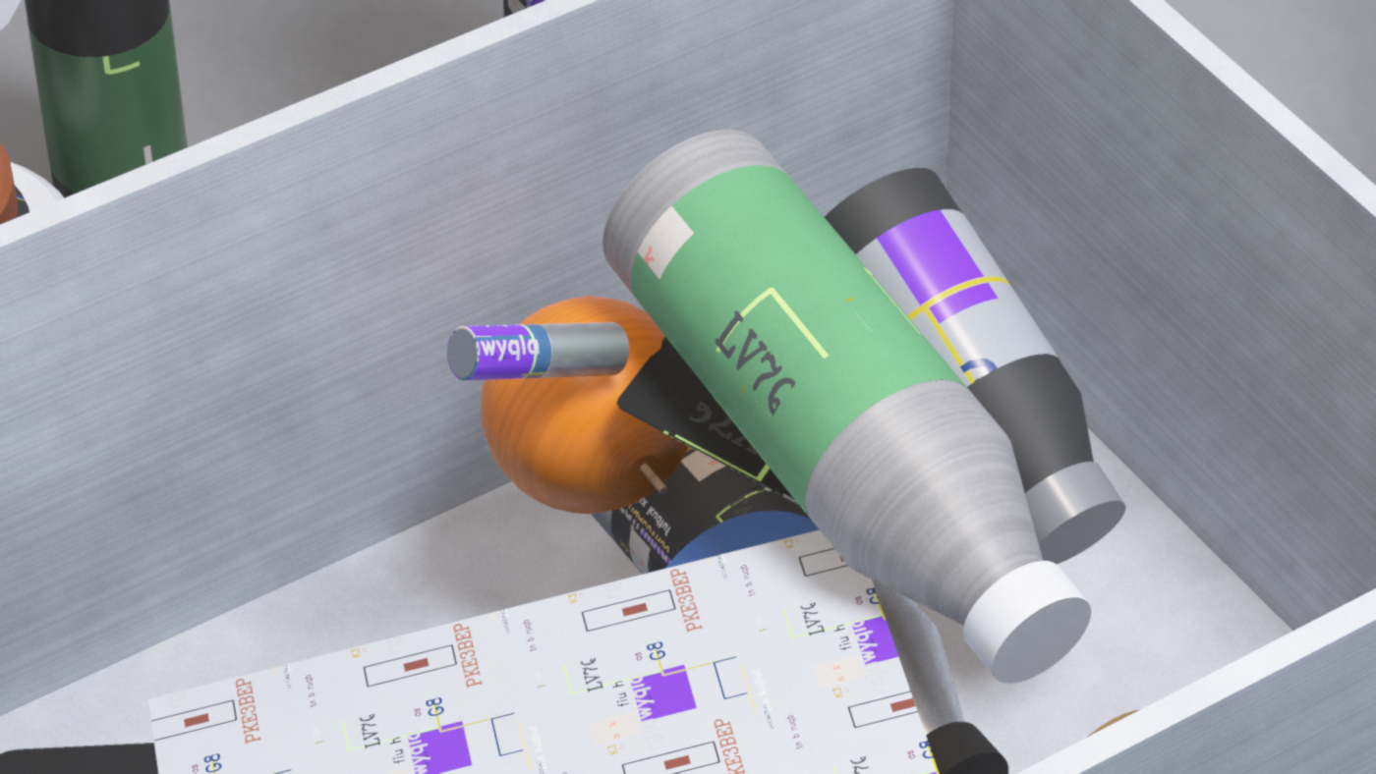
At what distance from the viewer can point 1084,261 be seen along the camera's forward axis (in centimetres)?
124.4

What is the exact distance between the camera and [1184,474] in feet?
4.08

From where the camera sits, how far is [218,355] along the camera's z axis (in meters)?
1.17

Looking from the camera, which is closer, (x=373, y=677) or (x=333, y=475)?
(x=373, y=677)

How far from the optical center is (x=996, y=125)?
49.52 inches

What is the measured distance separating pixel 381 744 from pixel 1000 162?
11.26 inches

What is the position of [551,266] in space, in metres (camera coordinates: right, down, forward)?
(-0.039, -0.034, 1.222)

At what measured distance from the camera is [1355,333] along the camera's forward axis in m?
1.13

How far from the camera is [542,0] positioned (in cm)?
124.4

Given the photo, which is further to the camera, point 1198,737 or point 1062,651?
point 1062,651

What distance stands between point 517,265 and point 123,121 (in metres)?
0.17

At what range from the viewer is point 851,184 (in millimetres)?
1275

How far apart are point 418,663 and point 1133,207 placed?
0.810 feet

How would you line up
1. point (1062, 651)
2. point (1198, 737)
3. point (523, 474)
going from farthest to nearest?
point (523, 474) > point (1062, 651) > point (1198, 737)

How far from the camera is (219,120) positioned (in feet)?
4.57

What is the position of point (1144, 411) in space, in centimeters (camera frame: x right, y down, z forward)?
(13.2, 0.7, 124.9)
